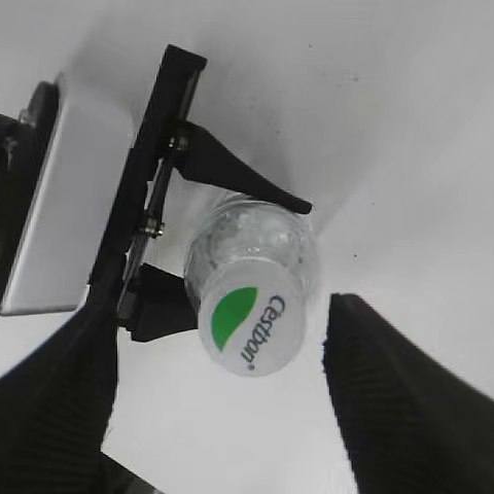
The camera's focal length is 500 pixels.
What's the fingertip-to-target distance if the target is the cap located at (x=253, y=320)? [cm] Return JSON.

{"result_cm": 2}

